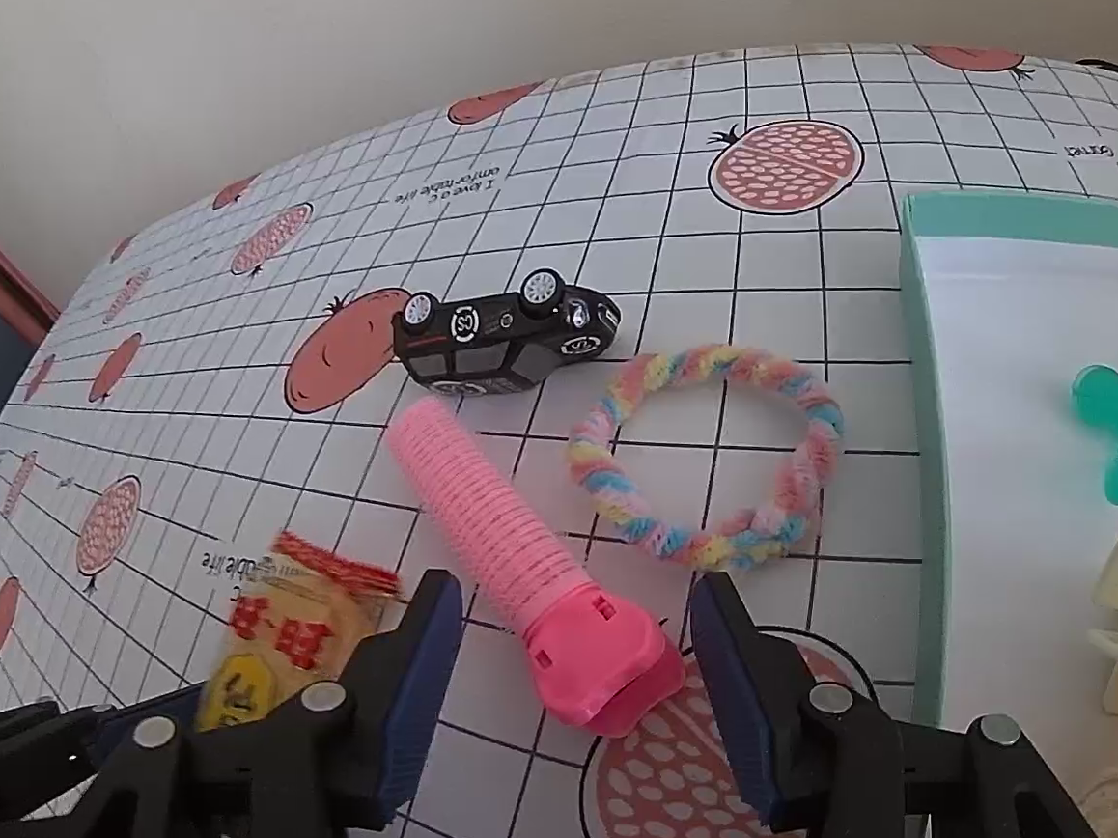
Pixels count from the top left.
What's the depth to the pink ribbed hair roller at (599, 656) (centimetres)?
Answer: Close to 11.1 centimetres.
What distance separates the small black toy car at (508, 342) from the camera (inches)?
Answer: It's roughly 6.7 inches from the lens.
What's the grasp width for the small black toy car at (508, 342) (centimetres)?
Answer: Something like 3.0 centimetres.
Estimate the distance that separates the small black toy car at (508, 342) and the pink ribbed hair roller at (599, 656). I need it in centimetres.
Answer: Estimated: 9.4 centimetres.
